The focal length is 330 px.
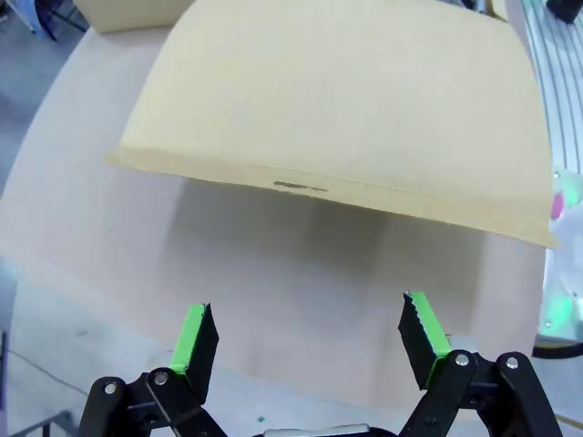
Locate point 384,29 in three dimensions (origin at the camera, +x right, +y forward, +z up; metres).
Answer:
(0.058, 0.176, 0.121)

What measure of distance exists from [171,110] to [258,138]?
0.193ft

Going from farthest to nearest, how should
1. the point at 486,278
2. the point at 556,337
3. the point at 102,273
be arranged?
1. the point at 556,337
2. the point at 102,273
3. the point at 486,278

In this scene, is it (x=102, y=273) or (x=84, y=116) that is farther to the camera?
(x=84, y=116)

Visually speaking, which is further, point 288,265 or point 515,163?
point 288,265

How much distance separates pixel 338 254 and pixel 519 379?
0.173 meters

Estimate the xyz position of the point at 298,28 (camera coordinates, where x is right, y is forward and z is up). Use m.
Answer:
(0.004, 0.182, 0.122)

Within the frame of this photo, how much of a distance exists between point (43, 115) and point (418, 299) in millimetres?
464

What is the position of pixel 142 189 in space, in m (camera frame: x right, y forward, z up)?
(-0.135, 0.279, 0.030)

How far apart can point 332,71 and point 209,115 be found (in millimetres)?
70

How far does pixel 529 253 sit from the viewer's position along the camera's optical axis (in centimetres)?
22.5

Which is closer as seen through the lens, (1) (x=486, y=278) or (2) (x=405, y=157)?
(2) (x=405, y=157)

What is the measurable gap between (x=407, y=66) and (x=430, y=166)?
2.55 inches

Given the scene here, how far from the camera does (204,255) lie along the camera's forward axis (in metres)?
0.255

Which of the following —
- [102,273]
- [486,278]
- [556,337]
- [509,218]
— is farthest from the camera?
[556,337]

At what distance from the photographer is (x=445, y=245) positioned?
0.779ft

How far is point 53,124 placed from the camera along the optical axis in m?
0.321

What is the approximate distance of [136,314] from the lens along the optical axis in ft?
0.815

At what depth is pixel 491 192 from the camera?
135 millimetres

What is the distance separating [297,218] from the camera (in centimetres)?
25.7

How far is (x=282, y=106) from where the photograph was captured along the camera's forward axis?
0.528 ft

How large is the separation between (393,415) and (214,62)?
0.268 m

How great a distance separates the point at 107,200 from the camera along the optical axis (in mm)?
280
